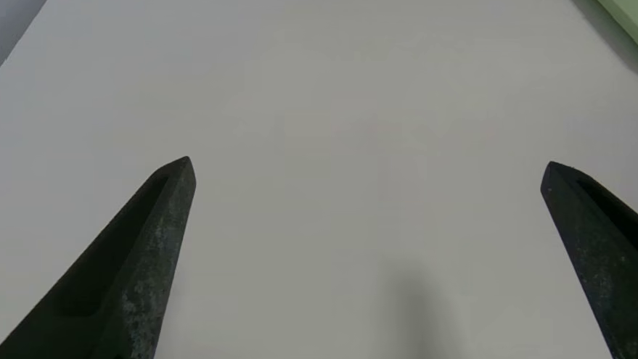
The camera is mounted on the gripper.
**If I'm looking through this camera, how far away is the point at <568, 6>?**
approximately 11.6 inches

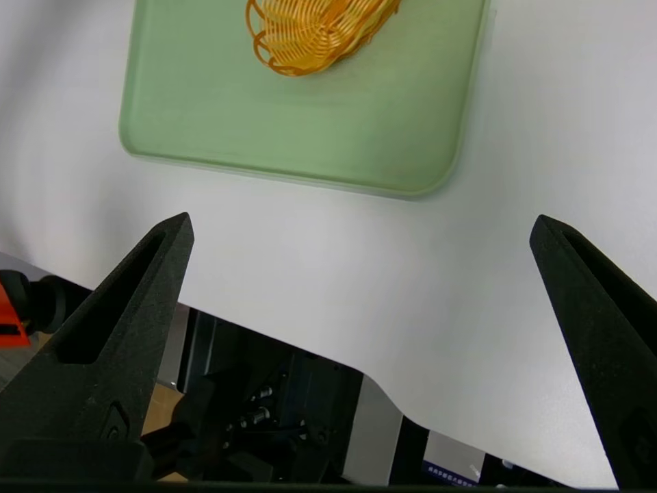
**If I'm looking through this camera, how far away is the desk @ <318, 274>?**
approximately 14.9 inches

